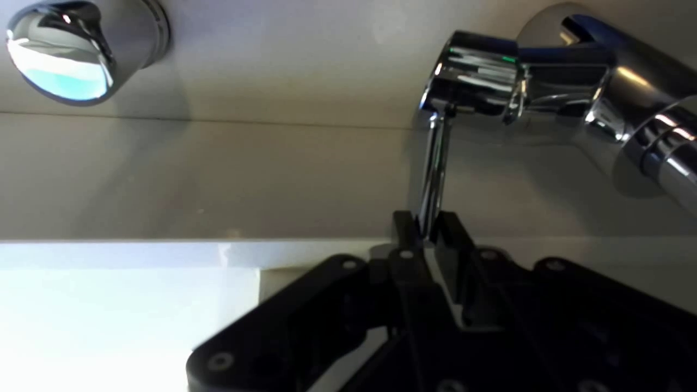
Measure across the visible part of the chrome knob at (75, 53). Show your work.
True size ≈ 6.9 cm
Edge pixels: (8, 53), (165, 53)
Apparent size = 165 - 8 = 157 px
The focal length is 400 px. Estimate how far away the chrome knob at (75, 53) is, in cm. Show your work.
Distance from the camera = focal length × true size / apparent size = 400 × 6.9 / 157 = 17.6 cm
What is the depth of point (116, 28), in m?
0.173
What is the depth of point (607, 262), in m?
0.221
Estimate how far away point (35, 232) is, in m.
0.173
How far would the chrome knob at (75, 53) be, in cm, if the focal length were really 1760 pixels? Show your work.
Distance from the camera = focal length × true size / apparent size = 1760 × 6.9 / 157 = 77.4 cm
